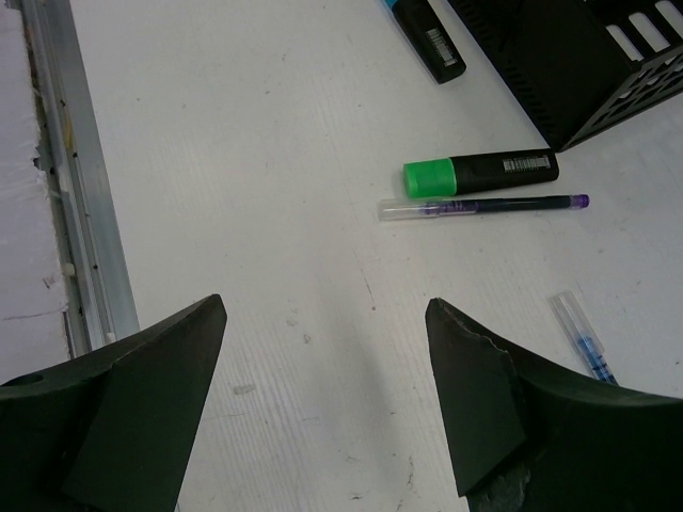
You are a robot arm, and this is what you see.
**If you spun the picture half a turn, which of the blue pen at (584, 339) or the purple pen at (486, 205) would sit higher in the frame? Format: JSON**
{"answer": "the blue pen"}

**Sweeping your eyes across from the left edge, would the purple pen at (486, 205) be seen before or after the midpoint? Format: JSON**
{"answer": "after"}

